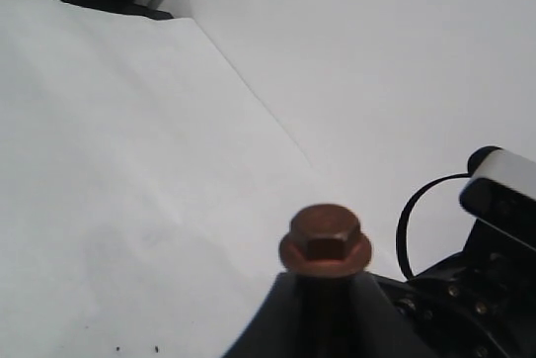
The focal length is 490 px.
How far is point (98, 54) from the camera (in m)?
0.544
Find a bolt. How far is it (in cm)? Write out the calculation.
Position in the image: (326, 244)
Endpoints: (282, 241), (368, 241)
Span in pixels = 368 - 282 = 86 px
Physical span: about 1.9 cm
Distance = focal length * physical span / span in pixels = 490 * 1.9 / 86 = 10.8 cm
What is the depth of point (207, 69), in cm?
73.2
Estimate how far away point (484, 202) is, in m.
0.204
